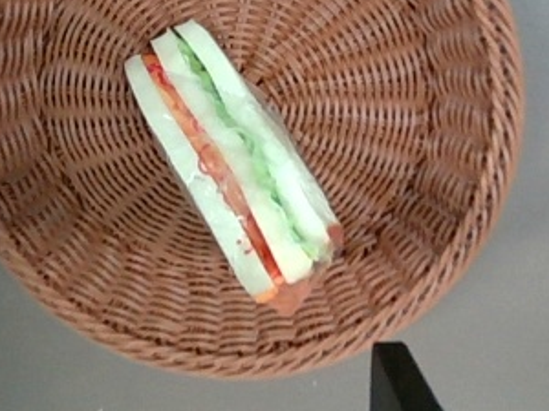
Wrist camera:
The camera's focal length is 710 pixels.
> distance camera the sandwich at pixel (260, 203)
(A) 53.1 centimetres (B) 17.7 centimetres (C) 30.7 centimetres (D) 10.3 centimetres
C
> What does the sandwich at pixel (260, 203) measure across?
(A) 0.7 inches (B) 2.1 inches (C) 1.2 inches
B
